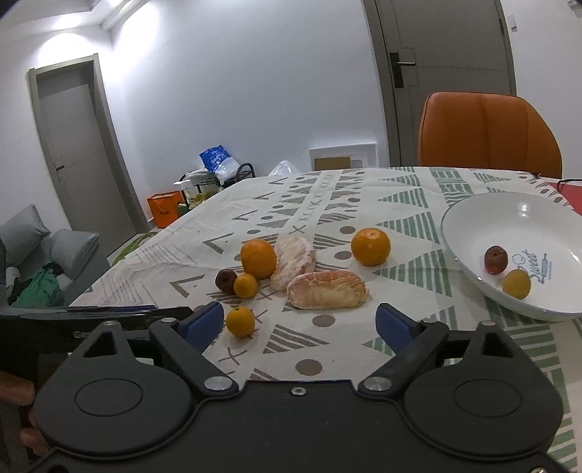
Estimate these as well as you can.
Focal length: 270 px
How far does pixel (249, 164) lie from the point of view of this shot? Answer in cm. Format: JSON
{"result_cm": 194.8}
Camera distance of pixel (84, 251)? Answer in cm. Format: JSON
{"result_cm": 118.9}
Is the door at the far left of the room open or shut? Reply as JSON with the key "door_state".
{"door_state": "shut"}
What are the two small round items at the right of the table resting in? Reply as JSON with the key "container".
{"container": "white bowl"}
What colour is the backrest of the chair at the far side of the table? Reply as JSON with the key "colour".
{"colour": "brown"}
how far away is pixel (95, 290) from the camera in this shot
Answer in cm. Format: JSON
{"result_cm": 32.2}
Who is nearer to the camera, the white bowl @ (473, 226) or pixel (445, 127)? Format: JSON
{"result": "white bowl @ (473, 226)"}
